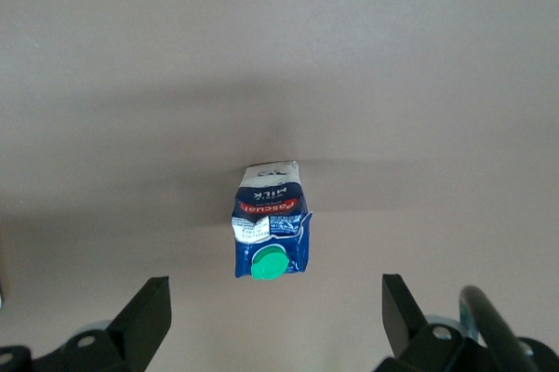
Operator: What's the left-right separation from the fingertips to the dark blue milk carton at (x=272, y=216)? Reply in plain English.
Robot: 0.012 m left to line up with the dark blue milk carton.
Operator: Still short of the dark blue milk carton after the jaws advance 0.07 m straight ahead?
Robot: yep
